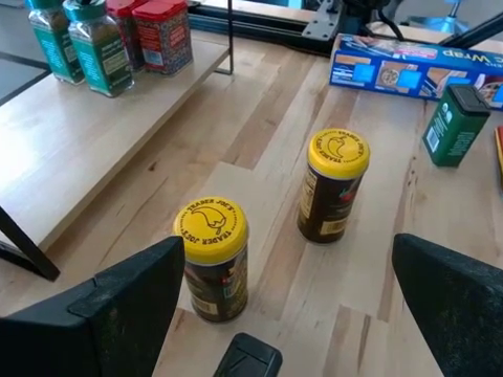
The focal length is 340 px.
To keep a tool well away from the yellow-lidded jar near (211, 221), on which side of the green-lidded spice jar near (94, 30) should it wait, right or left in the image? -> Left.
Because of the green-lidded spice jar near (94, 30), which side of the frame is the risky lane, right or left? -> Left.
